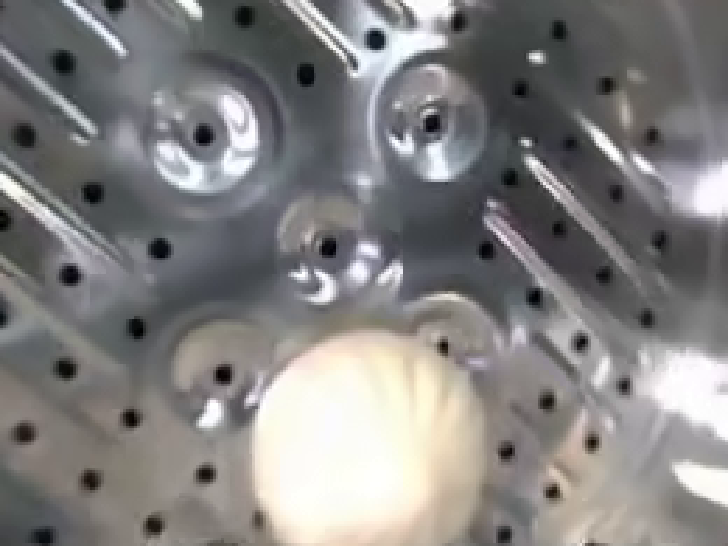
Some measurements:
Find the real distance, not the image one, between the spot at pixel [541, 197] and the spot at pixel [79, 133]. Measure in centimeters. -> Straight line: 14.6 cm.
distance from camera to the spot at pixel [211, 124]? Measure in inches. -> Around 11.0 in.
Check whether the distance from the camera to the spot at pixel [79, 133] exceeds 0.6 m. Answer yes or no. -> No
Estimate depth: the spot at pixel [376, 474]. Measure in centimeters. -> Depth: 26.5 cm.
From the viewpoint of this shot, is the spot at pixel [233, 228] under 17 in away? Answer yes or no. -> Yes
